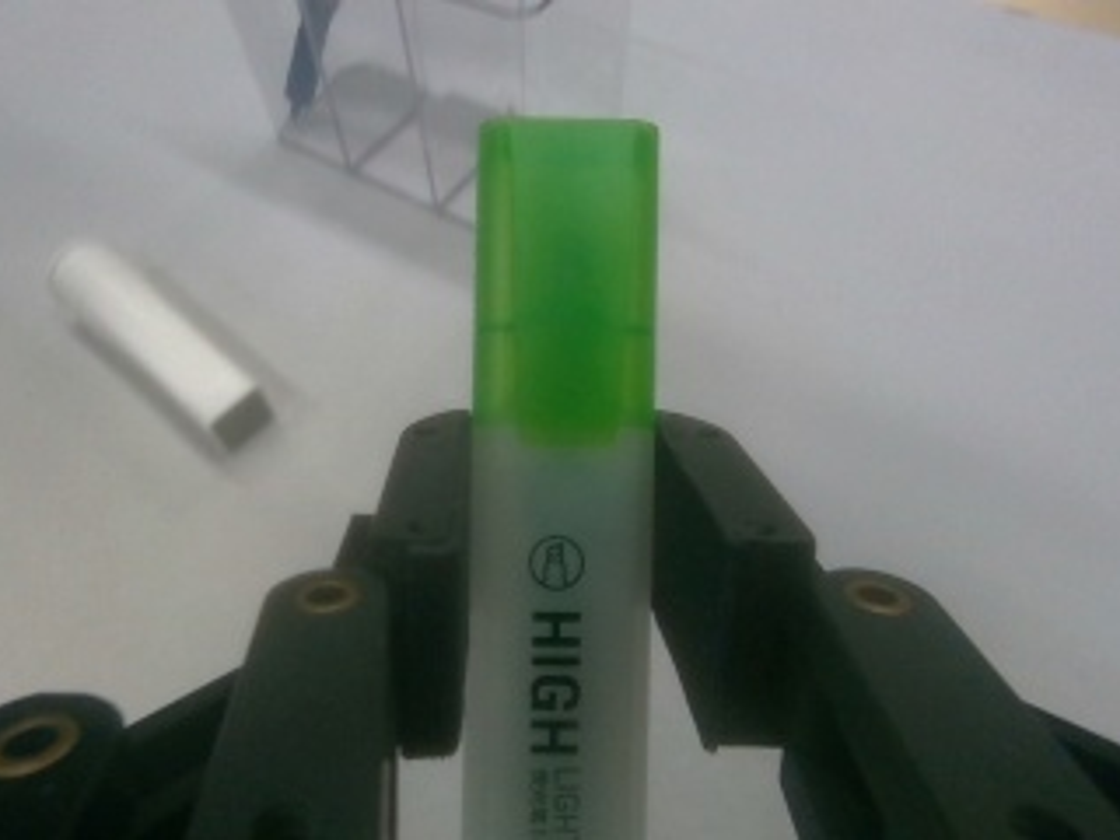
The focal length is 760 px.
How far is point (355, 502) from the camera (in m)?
0.219
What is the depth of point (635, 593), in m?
0.084
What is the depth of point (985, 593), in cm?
19.3
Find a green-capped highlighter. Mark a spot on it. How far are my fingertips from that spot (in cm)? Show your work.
Where the fingertips would meet: at (552, 464), depth ~ 11.2 cm
Green-capped highlighter: at (568, 169), depth ~ 8.4 cm
Ahead = object depth - fingertip depth = 8.4 - 11.2 = -2.8 cm
Right of the fingertips ~ 0.0 cm
Down from the fingertips ~ -3.4 cm
Straight-line distance = sqrt(ahead**2 + right**2 + down**2) = sqrt((-2.8)**2 + 0.0**2 + (-3.4)**2) = 4.4 cm
